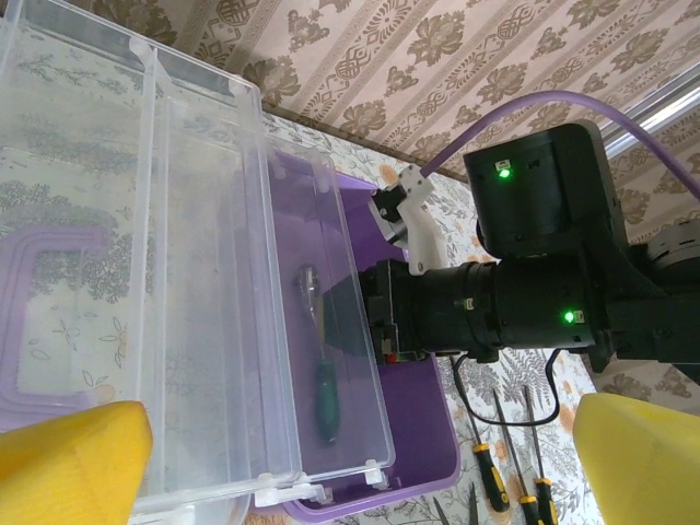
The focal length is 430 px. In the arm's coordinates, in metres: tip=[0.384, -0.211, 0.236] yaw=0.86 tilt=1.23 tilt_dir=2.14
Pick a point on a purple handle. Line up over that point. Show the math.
Purple handle: pixel (20, 409)
Where the gripper would land: (199, 489)
Error right in the picture ≈ -0.064 m
Error up in the picture ≈ 0.049 m
Picture right, in the arm's axes = (cos(yaw), sin(yaw)) = (cos(0.86), sin(0.86)) = (0.652, 0.758)
Picture up, in the arm's axes = (-sin(yaw), cos(yaw)) = (-0.758, 0.652)
Move = error right × picture right + error up × picture up = -0.064 × (0.652, 0.758) + 0.049 × (-0.758, 0.652) = (-0.079, -0.017) m
Target = tip + move = (0.384, -0.211) + (-0.079, -0.017) = (0.305, -0.228) m
Distance to move = √((-0.079)² + (-0.017)²) = 0.081 m
Lined up to begin with (within 0.02 m)? 0.081 ≥ 0.02, so no
